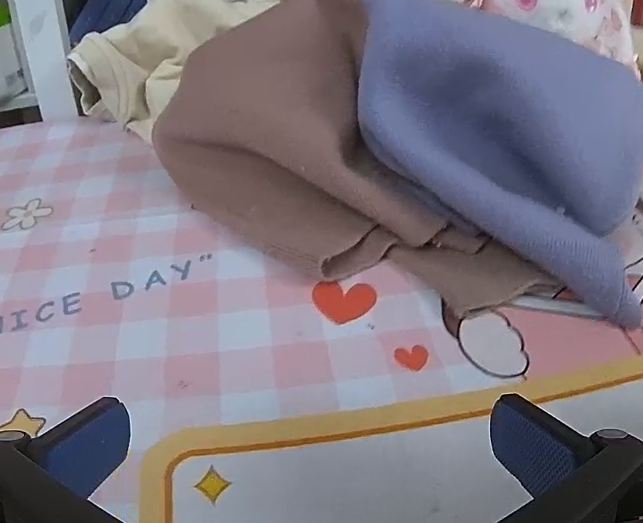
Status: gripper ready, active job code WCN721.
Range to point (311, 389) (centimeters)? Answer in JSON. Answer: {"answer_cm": 25.1}
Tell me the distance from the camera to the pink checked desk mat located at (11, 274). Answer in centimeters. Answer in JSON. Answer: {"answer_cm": 31.1}
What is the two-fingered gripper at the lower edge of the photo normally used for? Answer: It is normally used for grasping and moving objects.
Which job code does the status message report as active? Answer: The active job code is WCN721.
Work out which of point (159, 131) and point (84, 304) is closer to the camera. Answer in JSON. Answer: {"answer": "point (84, 304)"}
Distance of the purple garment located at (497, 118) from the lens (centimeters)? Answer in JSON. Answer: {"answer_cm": 28.4}
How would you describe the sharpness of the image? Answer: The image is somewhat soft, with fine details slightly blurred.
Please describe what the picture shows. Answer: The picture shows several crumpled pieces of fabric in cream, brown and bluish purple lying on a pink and white checked surface decorated with hearts and stars, with two dark gripper fingers in the foreground.
